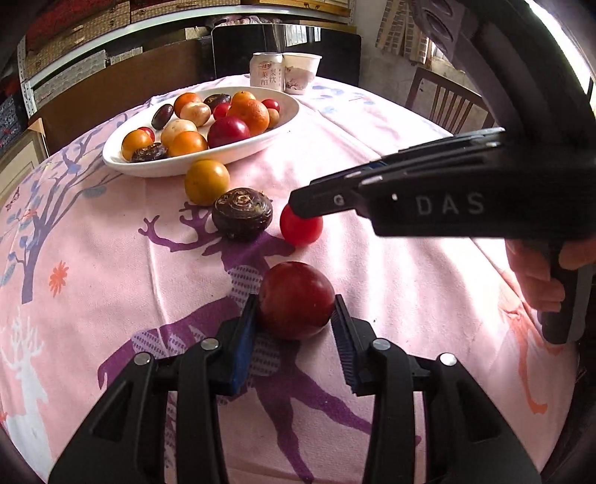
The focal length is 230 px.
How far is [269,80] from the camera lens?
331 millimetres

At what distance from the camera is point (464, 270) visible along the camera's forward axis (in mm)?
148

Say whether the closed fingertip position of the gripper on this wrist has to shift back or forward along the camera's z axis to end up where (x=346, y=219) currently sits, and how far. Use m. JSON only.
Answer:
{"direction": "forward", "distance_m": 0.046}

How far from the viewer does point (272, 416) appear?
0.09 metres

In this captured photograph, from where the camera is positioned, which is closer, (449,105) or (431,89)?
(449,105)

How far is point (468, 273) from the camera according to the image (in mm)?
146

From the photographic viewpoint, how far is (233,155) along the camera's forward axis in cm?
18.2

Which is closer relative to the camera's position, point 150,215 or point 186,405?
point 186,405

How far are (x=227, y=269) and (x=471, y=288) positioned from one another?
0.18 m

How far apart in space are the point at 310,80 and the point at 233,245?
0.38 metres

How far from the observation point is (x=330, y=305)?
0.355 feet

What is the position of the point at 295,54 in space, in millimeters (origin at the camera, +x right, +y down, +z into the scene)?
(3, -385, 343)

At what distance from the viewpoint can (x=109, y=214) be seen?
0.536 feet

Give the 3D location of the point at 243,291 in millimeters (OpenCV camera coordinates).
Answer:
(-31, 28, 134)

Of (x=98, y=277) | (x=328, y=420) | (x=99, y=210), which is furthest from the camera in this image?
(x=99, y=210)

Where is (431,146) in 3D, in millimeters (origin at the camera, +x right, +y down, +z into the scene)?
(77, -56, 103)

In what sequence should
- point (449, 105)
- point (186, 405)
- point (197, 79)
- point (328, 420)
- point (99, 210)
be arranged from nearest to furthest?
point (186, 405) → point (328, 420) → point (99, 210) → point (449, 105) → point (197, 79)

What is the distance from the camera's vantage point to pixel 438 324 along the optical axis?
123mm

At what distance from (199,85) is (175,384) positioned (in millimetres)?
601

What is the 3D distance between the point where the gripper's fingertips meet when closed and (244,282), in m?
0.03

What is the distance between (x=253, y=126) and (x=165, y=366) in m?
0.22

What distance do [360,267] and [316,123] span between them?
233 millimetres

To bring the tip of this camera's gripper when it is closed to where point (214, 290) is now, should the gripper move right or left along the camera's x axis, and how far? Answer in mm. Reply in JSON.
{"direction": "left", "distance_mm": 49}

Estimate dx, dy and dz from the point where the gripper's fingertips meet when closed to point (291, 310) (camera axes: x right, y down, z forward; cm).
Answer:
(-0.1, -0.6, -3.2)

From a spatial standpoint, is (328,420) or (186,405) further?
(328,420)

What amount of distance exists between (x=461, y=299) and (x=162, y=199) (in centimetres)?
25.8

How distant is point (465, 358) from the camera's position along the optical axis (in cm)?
10.5
